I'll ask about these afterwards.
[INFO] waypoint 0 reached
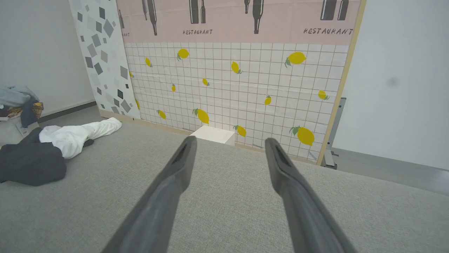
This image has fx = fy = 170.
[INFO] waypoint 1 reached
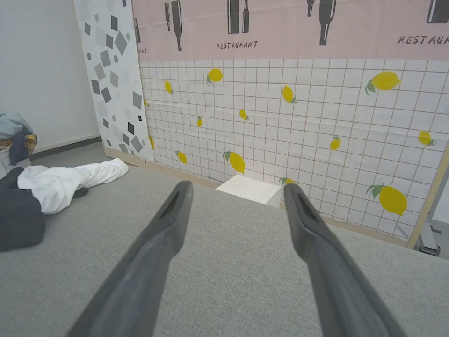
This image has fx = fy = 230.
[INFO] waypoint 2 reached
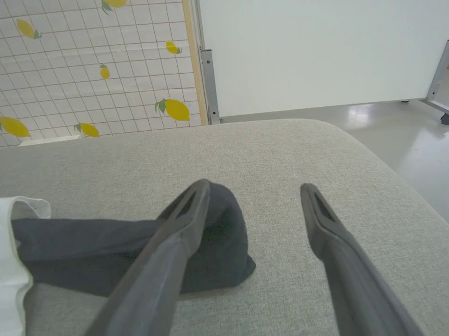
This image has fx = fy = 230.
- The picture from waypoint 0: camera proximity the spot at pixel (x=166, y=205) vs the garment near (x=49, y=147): the spot at pixel (x=166, y=205)
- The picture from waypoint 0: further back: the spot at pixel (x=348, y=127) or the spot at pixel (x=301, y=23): the spot at pixel (x=348, y=127)
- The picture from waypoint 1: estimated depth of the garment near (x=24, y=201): 34.4 centimetres
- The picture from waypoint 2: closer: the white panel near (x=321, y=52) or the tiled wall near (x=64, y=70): the tiled wall
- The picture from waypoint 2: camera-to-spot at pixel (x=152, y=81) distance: 83.3 centimetres
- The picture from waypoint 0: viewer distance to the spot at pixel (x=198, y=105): 108.9 centimetres
